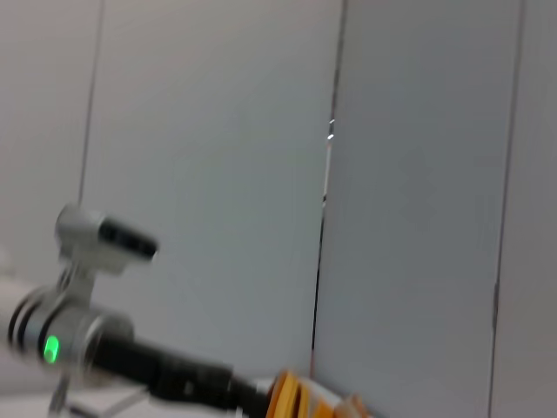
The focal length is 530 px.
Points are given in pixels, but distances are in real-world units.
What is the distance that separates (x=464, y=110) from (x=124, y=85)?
0.503 metres

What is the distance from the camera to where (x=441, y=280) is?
0.718 metres

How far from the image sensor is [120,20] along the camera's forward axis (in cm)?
81.1

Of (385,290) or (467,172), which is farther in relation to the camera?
(385,290)

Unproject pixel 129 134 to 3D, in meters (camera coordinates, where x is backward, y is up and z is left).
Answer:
(-0.822, 0.118, 0.241)

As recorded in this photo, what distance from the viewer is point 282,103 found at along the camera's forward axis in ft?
3.116

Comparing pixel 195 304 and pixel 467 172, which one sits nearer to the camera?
pixel 467 172

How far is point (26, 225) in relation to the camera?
0.760 metres

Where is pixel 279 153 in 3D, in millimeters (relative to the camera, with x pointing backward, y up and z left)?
(-949, 102, 8)

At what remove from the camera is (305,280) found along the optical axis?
0.976 metres

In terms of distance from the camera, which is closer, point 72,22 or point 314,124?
point 72,22

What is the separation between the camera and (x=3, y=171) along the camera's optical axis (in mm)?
743

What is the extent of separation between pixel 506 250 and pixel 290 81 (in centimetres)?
49.8

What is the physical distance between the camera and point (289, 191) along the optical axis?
958 millimetres

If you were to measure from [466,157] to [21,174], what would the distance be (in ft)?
2.024

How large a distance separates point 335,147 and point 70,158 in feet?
1.514

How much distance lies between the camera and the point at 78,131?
786 millimetres
